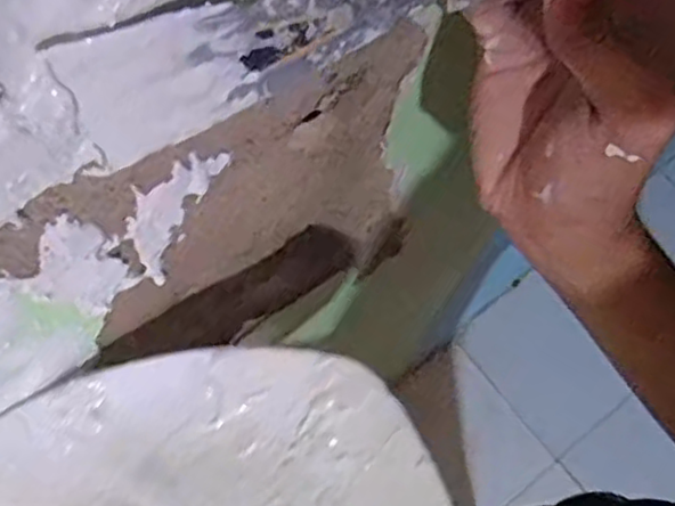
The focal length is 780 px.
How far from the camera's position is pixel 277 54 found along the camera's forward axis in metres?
0.233

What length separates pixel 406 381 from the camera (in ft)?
4.739

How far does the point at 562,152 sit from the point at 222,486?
21.4cm

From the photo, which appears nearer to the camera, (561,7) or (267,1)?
(267,1)

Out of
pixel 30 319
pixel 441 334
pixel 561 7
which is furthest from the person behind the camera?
pixel 441 334

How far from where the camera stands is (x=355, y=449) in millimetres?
357

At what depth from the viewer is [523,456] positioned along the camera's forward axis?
4.761 ft

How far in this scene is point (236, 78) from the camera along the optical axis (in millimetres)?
235

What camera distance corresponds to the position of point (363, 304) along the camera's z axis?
55.25 inches

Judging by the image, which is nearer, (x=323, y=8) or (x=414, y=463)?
(x=323, y=8)

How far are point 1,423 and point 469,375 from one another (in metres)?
1.166

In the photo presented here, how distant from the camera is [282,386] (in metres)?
0.370

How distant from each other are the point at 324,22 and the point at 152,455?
0.227 metres

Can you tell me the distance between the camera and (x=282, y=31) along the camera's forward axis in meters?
0.226

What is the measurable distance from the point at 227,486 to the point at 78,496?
0.068 m

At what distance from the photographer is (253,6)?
0.695 feet

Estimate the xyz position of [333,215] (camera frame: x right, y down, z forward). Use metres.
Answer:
(-0.003, -0.022, 0.472)

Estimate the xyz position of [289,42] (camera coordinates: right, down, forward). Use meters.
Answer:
(-0.014, -0.062, 0.231)

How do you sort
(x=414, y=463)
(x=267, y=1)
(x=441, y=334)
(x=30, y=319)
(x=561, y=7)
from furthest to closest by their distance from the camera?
1. (x=441, y=334)
2. (x=414, y=463)
3. (x=30, y=319)
4. (x=561, y=7)
5. (x=267, y=1)

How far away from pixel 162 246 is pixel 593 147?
17.7 centimetres

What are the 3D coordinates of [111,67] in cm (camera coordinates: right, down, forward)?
(-6.1, -5.0, 20.8)

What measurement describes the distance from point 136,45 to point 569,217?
6.32 inches
